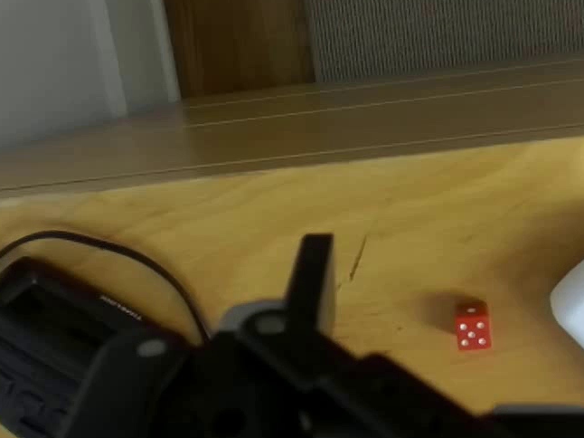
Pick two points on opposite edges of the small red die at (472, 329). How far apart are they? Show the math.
Real size ≈ 2.0 cm
Endpoints: (470, 301), (474, 349)
Size in pixels = sqrt((474 - 470)^2 + (349 - 301)^2) = 48 px
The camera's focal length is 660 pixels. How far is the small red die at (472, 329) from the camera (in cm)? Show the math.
Depth = focal length * real size / size in pixels = 660 * 2.0 / 48 = 27.5 cm
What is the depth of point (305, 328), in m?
0.115
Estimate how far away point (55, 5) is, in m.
0.759
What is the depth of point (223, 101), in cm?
88.9
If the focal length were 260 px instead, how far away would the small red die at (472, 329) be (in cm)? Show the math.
Depth = focal length * real size / size in pixels = 260 * 2.0 / 48 = 10.8 cm
